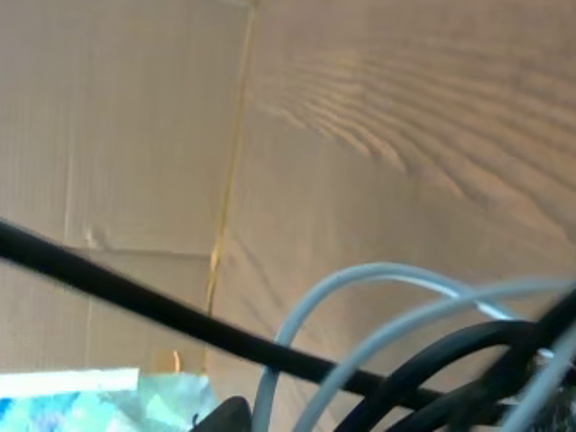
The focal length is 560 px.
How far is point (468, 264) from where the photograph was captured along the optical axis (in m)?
0.321

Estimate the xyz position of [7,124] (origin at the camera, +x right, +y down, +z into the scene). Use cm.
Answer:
(-35.9, -11.8, 80.7)

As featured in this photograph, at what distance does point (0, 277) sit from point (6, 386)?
17.8 centimetres

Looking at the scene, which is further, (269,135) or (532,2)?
(269,135)

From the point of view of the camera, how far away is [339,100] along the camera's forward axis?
1.718 ft

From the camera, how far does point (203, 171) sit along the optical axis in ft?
2.953

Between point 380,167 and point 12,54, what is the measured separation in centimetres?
56.5

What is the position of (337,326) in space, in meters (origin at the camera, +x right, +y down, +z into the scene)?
(0.045, 0.097, 0.488)

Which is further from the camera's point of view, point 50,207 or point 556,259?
point 50,207

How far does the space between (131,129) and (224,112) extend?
5.25 inches

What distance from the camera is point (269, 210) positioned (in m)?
0.698

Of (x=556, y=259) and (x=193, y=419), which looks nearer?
(x=556, y=259)

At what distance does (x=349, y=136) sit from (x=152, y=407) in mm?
696

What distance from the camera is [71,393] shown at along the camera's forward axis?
944 millimetres

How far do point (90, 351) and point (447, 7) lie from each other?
784mm

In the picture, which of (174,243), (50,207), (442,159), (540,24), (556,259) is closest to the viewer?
(556,259)

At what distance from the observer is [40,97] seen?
0.808m

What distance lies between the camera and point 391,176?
419mm

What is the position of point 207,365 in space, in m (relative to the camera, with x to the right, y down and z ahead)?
(-0.133, 0.255, 0.976)

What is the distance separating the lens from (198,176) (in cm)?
89.9

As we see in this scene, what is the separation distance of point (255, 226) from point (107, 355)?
0.375 m

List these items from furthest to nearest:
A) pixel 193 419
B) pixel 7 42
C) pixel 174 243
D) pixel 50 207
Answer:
pixel 193 419 > pixel 174 243 > pixel 50 207 > pixel 7 42

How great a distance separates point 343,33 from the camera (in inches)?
20.80
